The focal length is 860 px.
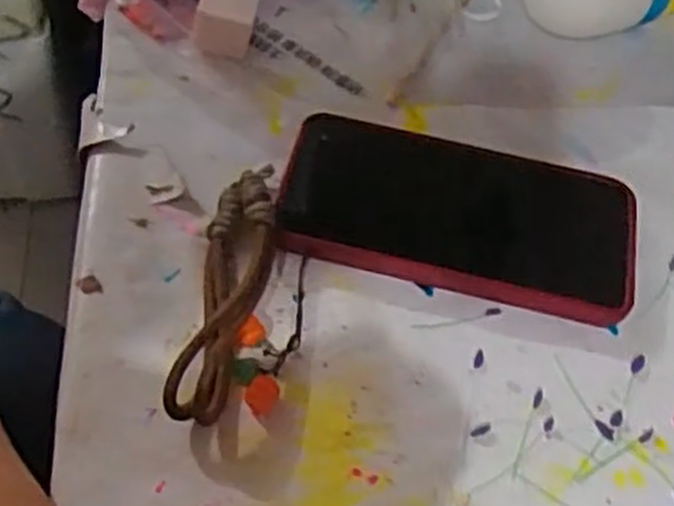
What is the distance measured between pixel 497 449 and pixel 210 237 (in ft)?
0.508

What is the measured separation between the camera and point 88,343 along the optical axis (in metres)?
0.357

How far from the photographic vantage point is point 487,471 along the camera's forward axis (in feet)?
1.136

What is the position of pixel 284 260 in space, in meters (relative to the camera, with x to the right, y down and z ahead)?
(-0.024, 0.004, 0.393)

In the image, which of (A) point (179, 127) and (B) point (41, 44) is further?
(B) point (41, 44)

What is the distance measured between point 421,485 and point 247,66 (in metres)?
0.248

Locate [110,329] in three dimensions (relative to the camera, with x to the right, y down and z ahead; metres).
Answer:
(-0.096, 0.033, 0.362)

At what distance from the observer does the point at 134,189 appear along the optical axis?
40.7 centimetres

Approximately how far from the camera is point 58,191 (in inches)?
40.33

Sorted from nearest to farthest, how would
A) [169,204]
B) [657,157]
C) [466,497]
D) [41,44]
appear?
[466,497] → [169,204] → [657,157] → [41,44]

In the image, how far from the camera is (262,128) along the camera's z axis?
442 mm

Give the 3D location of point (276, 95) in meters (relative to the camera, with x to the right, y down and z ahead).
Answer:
(-0.033, -0.084, 0.456)

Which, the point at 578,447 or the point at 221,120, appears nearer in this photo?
the point at 578,447

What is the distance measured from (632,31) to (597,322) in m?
0.223

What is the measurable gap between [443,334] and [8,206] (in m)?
0.809

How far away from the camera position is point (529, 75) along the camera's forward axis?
1.623ft

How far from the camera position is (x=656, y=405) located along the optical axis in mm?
371

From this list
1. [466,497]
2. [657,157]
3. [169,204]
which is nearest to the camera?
[466,497]

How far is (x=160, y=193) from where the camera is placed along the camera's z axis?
40.5cm

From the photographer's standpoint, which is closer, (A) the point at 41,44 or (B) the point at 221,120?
(B) the point at 221,120

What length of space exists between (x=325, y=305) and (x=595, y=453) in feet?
0.423

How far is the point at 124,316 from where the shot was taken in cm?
36.8

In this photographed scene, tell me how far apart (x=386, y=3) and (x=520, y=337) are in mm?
227
